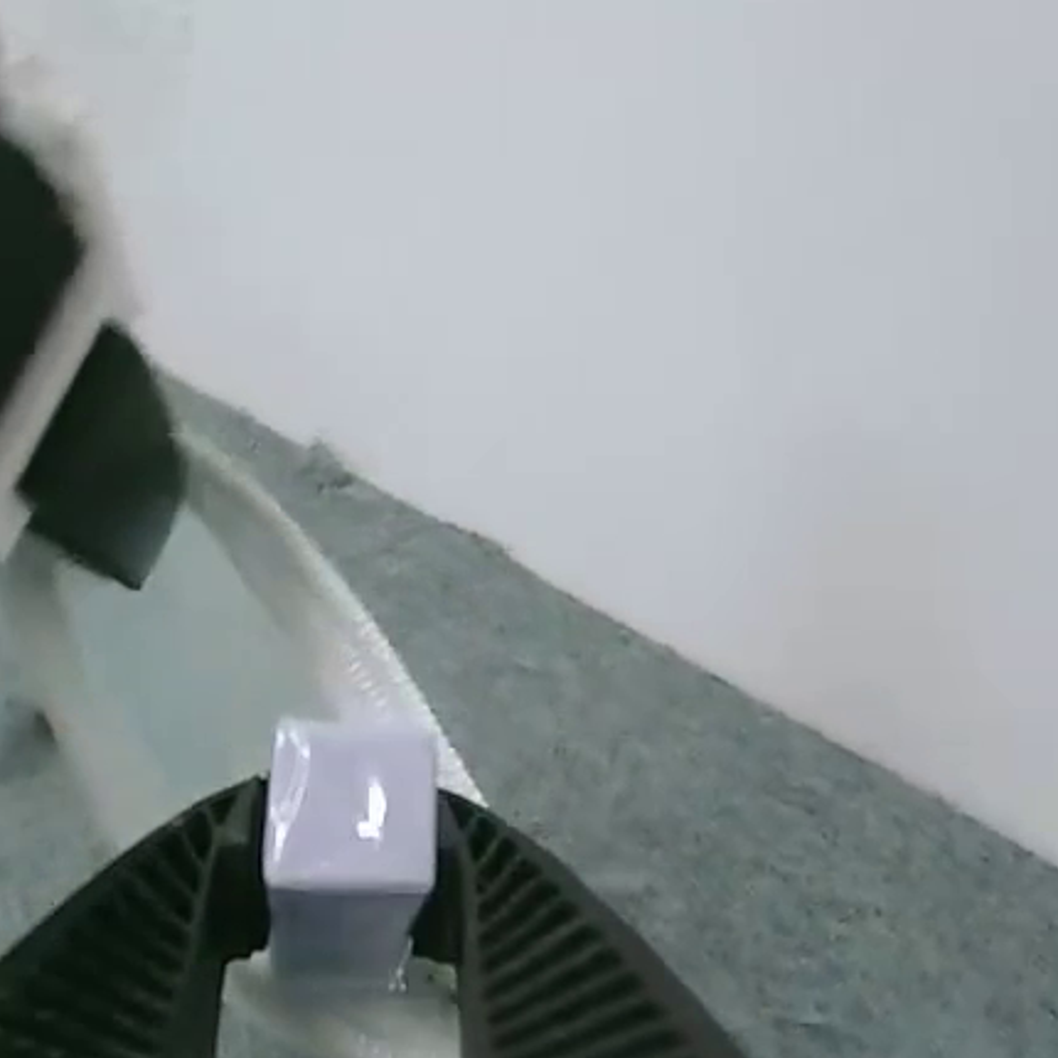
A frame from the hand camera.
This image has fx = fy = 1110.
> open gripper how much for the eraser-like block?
0.7 in.
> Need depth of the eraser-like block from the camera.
4.5 in.
